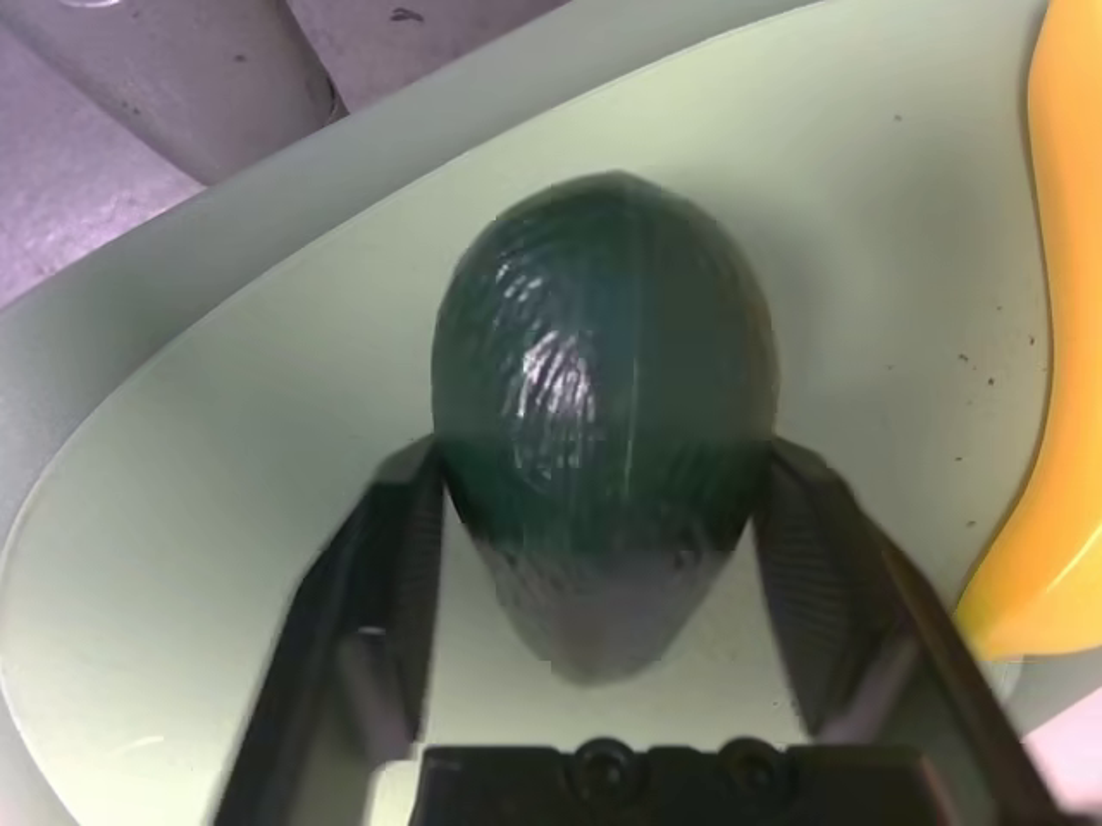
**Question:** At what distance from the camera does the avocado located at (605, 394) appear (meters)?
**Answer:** Approx. 0.094 meters

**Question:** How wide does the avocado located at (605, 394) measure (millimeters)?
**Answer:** Approx. 54 millimeters

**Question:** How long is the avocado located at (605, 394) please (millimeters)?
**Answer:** Approx. 79 millimeters

